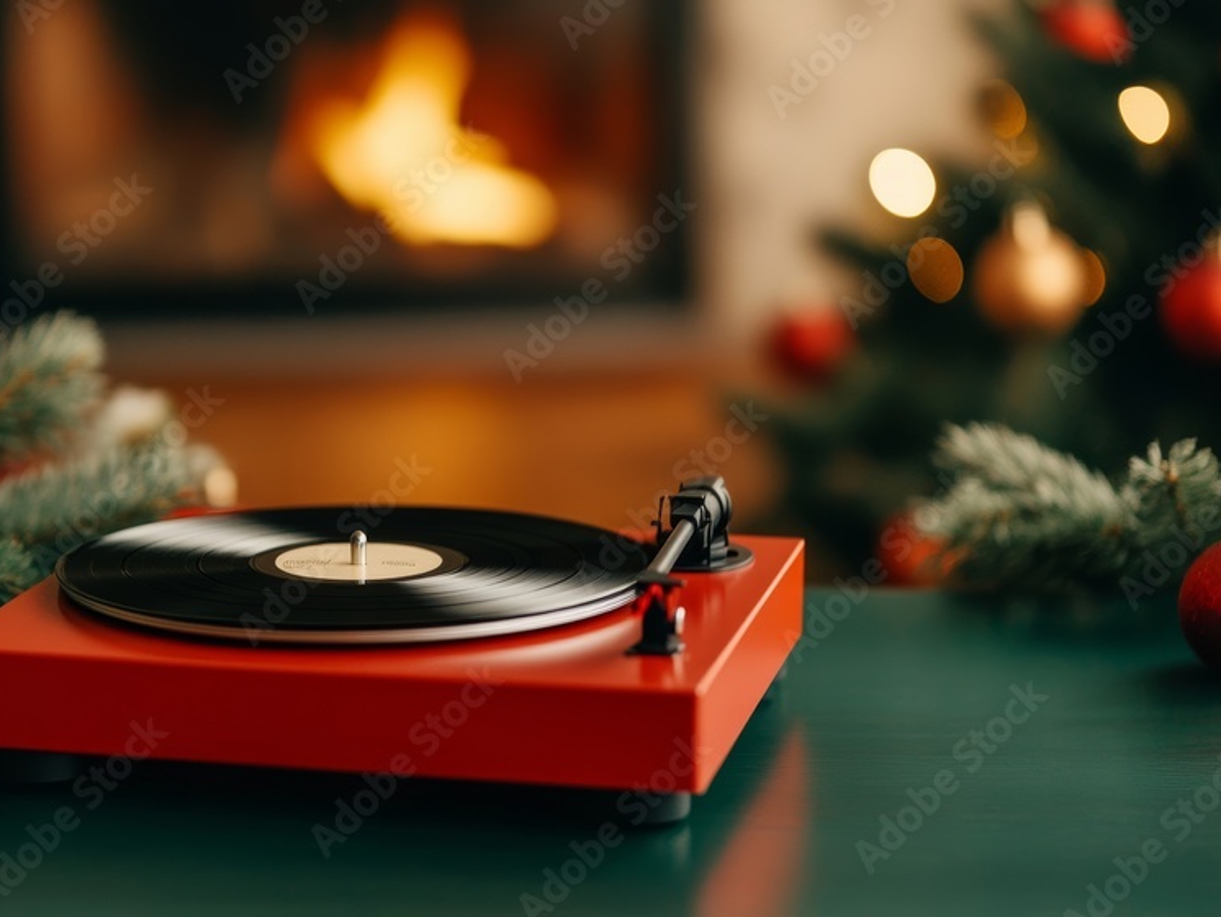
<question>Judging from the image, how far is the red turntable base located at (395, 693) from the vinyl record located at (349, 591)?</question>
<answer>0.3 ft.</answer>
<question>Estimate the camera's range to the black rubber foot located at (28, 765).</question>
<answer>4.3 ft.</answer>
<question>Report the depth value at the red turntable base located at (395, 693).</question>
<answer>4.1 ft.</answer>
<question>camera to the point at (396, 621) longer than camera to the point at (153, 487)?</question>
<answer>Nope.</answer>
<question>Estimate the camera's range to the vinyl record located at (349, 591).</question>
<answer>4.3 ft.</answer>
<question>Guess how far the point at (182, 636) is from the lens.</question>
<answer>4.3 ft.</answer>
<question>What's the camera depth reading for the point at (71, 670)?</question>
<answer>4.2 ft.</answer>
